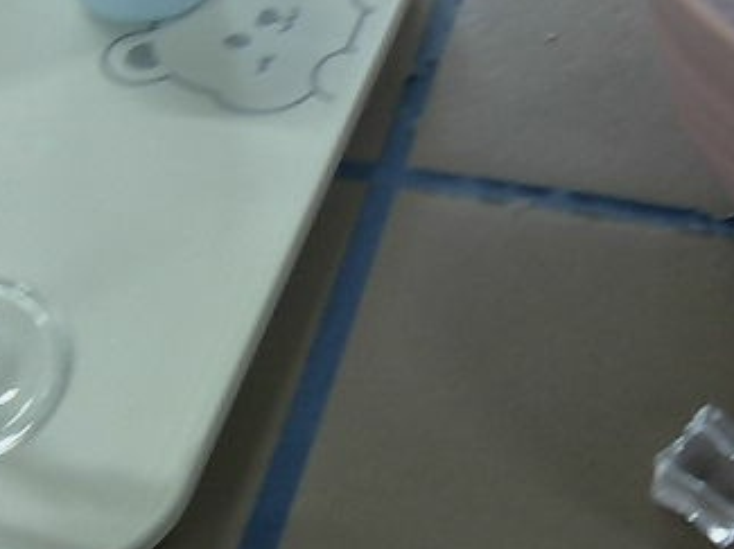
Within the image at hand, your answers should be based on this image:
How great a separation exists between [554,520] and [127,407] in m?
0.120

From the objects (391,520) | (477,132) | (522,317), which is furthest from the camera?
(477,132)

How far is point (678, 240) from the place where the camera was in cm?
31.4

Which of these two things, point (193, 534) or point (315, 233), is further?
point (315, 233)

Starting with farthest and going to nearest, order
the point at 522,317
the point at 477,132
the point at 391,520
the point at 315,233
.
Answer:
the point at 477,132
the point at 315,233
the point at 522,317
the point at 391,520

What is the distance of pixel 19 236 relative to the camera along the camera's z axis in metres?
0.336

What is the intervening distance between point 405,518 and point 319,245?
9.7 cm

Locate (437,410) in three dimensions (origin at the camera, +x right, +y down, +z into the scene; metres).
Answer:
(0.019, 0.037, 0.282)

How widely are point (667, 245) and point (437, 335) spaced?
76 mm

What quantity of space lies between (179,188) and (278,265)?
57mm

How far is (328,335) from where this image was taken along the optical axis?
301mm

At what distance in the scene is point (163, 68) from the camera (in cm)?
38.3

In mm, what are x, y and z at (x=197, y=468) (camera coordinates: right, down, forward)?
(-44, 50, 270)

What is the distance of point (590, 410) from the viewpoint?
0.911 feet

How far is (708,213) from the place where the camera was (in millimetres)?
320

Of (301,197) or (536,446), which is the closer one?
(536,446)

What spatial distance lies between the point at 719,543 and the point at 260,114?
0.672ft

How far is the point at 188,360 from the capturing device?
29.9 centimetres

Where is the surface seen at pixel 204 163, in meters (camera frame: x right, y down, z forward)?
(-0.053, -0.036, 0.350)

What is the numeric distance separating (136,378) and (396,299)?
0.078 meters

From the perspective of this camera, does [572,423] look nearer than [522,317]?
Yes

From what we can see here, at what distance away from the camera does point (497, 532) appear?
0.845 ft

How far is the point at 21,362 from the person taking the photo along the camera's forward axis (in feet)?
0.991
